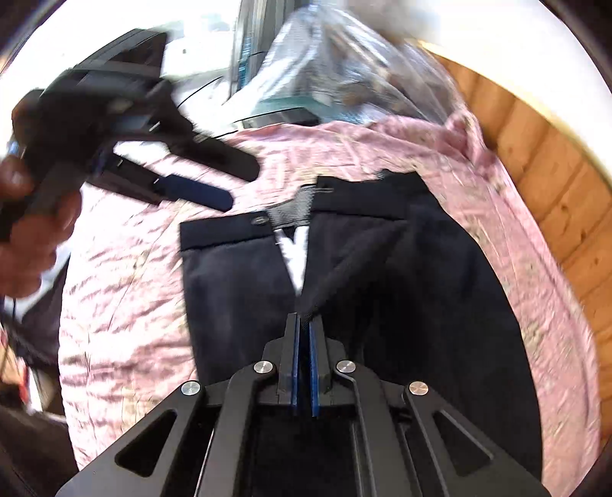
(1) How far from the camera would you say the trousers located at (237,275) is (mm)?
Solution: ~219 mm.
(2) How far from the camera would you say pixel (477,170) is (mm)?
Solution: ~365 mm.
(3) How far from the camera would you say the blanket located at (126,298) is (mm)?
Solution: ~201 mm.
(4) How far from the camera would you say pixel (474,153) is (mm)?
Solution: ~376 mm.
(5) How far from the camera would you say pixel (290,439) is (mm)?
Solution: ~144 mm.
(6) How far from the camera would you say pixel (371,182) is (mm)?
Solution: ~302 mm.
